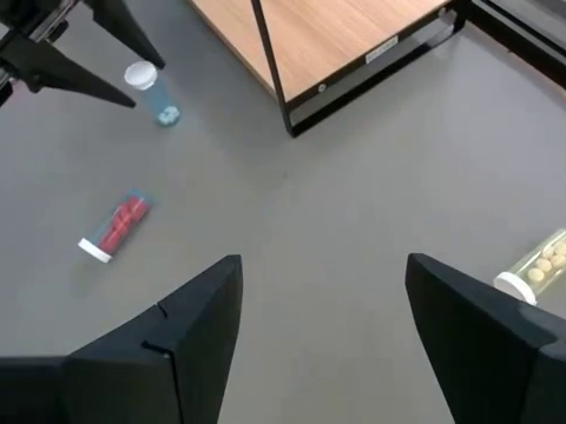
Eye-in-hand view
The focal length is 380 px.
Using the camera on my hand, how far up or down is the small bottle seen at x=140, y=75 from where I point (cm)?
4.9 centimetres up.
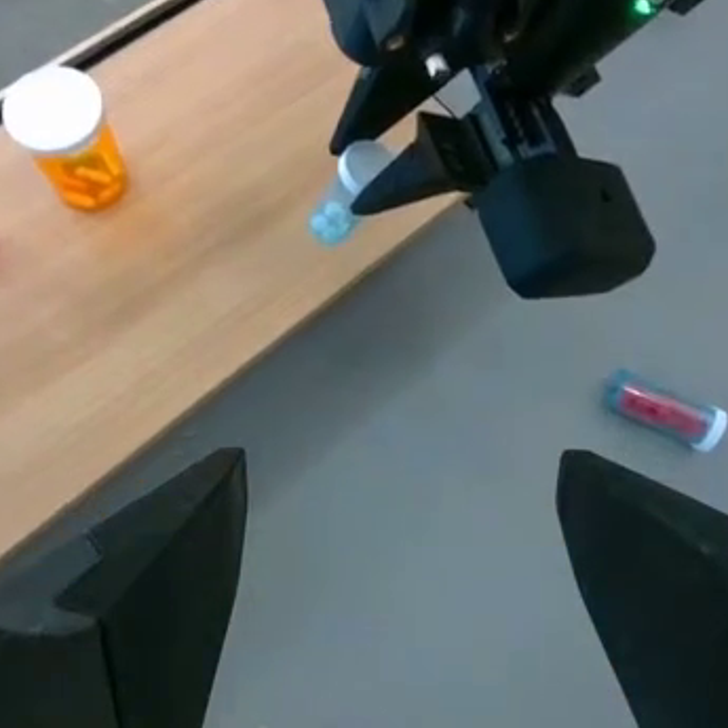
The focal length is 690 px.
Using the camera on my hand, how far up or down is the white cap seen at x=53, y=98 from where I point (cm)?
6.1 centimetres up.
